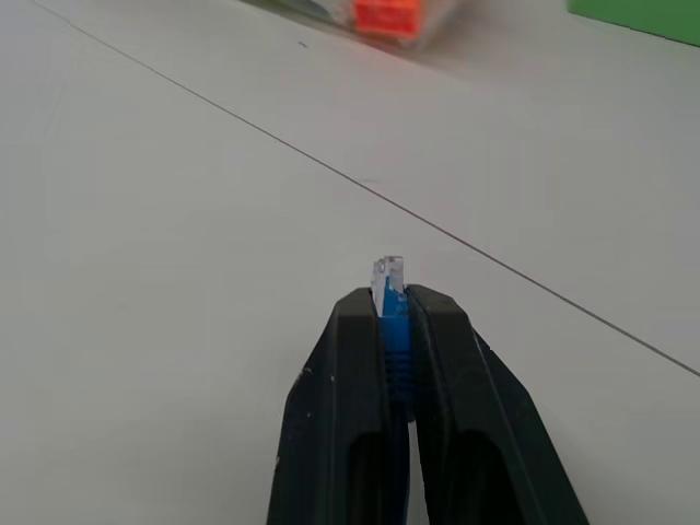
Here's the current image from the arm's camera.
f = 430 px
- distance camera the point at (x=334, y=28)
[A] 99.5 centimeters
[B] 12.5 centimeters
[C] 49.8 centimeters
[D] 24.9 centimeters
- D
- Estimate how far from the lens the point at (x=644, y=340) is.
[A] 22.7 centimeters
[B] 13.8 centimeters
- B
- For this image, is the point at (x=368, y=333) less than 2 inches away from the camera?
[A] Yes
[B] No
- B
